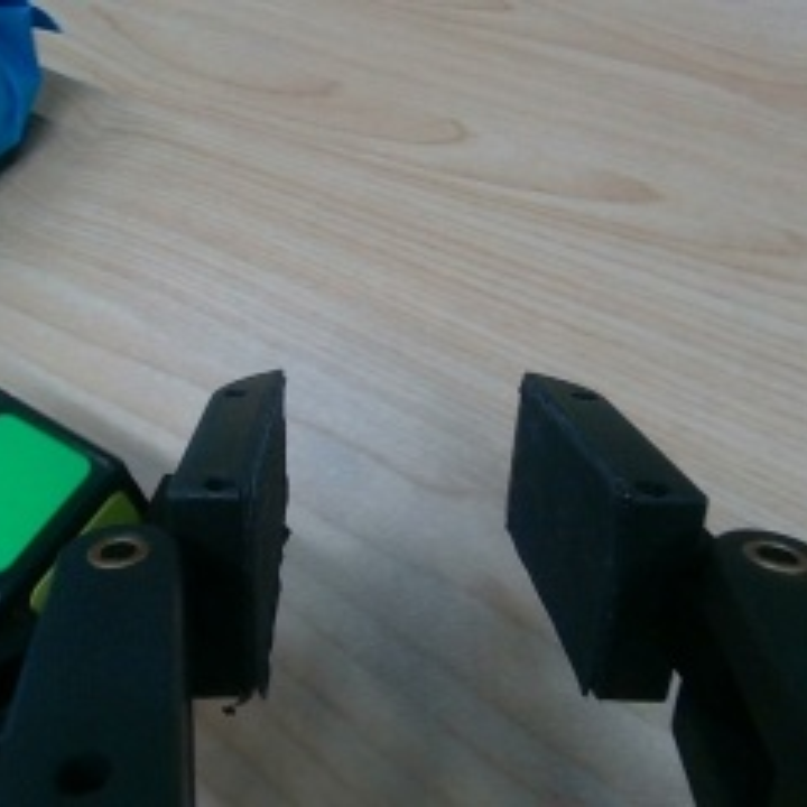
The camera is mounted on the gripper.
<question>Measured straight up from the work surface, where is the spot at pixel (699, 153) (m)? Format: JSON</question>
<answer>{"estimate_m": 0.000}</answer>
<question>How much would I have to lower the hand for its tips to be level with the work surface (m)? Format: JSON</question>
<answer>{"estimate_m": 0.025}</answer>
